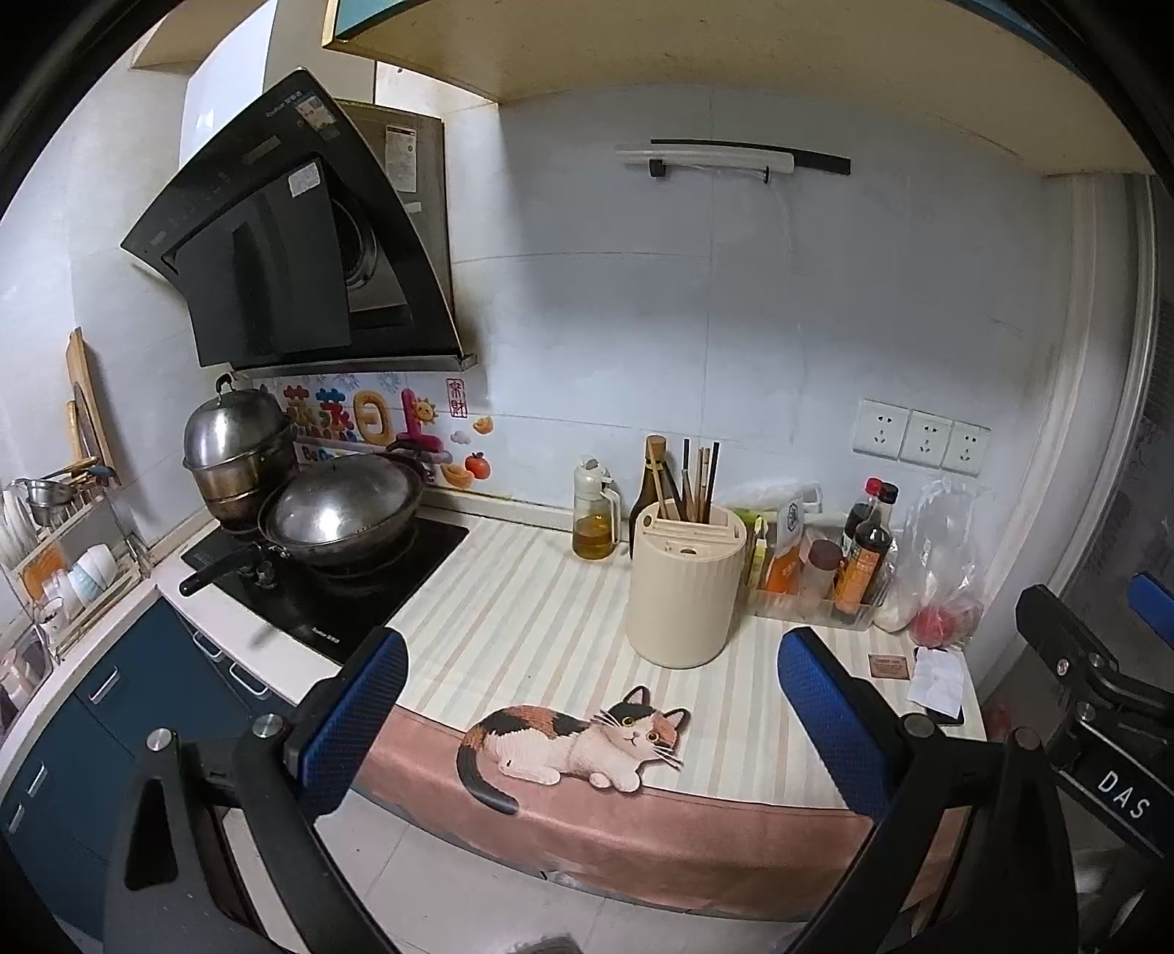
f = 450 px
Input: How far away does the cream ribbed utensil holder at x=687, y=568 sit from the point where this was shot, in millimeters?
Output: Somewhere near 522 mm.
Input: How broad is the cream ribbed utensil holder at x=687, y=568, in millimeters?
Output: That'd be about 142 mm.
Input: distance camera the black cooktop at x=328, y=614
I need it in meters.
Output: The camera is 0.683 m from the black cooktop at x=328, y=614.
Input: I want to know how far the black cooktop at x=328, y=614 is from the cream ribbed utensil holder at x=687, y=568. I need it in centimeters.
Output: Roughly 61.6 cm in a straight line.
